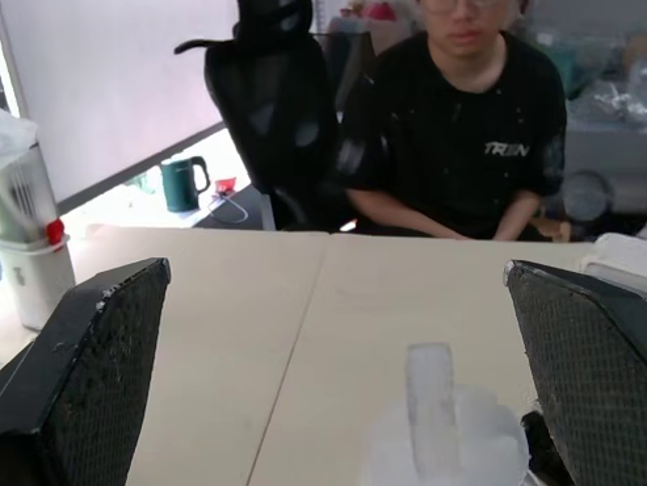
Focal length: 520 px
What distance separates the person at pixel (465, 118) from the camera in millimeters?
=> 938
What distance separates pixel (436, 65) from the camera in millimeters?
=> 921
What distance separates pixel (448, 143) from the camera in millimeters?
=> 952
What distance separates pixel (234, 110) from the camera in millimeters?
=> 1106
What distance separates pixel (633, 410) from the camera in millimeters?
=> 69
